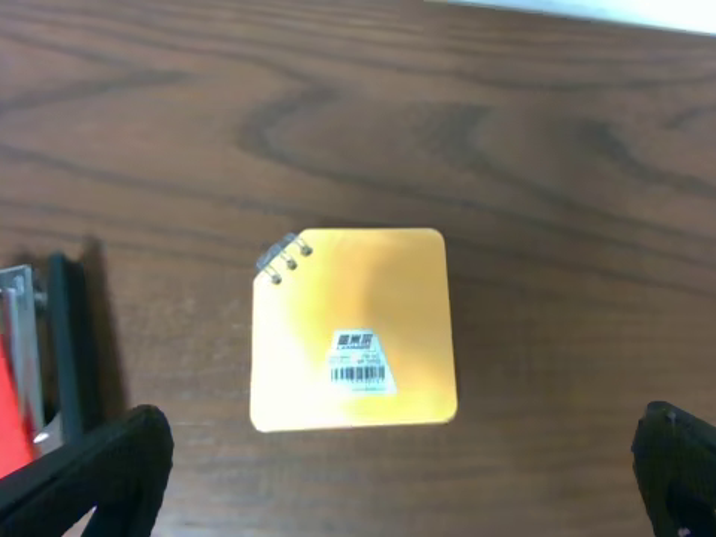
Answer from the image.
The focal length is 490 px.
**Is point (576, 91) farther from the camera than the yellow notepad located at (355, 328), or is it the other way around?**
The farther one is point (576, 91).

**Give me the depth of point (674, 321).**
The depth is 20.6 centimeters.

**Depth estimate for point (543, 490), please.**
About 18.9 centimeters from the camera.

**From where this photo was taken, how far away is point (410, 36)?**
Around 24.9 centimeters.

